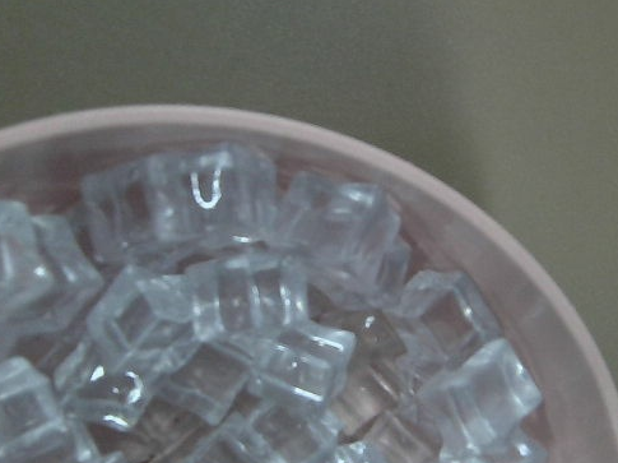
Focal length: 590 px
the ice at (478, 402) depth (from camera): 17.3 centimetres.
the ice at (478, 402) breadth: 3.1 centimetres.
